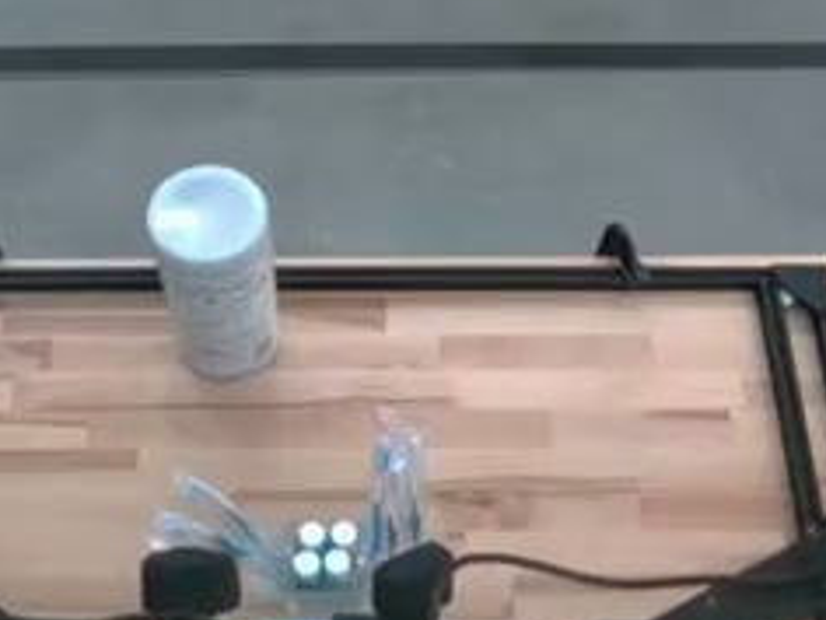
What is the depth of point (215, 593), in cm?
73.7
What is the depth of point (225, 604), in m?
0.742
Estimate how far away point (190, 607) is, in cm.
74.1
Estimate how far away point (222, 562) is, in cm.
74.1
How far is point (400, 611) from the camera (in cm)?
75.6
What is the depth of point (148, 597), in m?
0.752
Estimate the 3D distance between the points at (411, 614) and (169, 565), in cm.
16.7
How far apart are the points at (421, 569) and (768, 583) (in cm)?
22.1
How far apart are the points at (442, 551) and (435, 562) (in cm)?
1.3
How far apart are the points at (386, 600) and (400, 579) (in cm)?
1.9
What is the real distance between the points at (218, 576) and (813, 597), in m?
0.365
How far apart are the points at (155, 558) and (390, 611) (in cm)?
16.2
